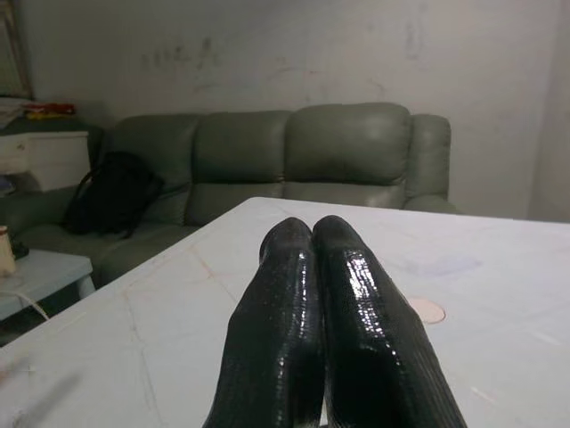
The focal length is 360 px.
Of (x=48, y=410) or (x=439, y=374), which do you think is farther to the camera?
(x=48, y=410)

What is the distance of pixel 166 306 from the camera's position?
1.377 feet

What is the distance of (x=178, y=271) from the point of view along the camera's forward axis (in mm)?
507

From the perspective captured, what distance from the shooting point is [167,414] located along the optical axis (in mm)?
272

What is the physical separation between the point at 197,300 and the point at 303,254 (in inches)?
15.08

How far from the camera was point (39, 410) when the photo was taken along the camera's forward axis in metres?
0.28

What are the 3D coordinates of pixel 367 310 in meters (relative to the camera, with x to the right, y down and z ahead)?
(0.015, 0.018, 0.064)

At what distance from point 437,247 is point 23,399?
0.54 m

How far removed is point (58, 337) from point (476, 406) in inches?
15.11

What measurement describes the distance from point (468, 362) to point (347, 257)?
0.31 m

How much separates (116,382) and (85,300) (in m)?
0.17

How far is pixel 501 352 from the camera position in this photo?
0.33 metres

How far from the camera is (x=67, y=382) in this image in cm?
30.6

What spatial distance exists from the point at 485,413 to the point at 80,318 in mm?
395

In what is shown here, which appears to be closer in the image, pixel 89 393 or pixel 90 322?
pixel 89 393

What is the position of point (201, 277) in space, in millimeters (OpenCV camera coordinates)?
(-108, 90, 487)

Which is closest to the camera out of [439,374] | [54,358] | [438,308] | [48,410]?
[439,374]

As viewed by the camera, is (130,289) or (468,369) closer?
(468,369)

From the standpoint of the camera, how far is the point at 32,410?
0.28m

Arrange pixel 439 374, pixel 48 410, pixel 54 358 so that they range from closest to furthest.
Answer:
pixel 439 374
pixel 48 410
pixel 54 358

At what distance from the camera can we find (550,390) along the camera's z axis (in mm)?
286

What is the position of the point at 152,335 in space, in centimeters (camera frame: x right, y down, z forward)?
(-13.1, 12.6, 36.7)

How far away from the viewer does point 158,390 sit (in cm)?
29.4
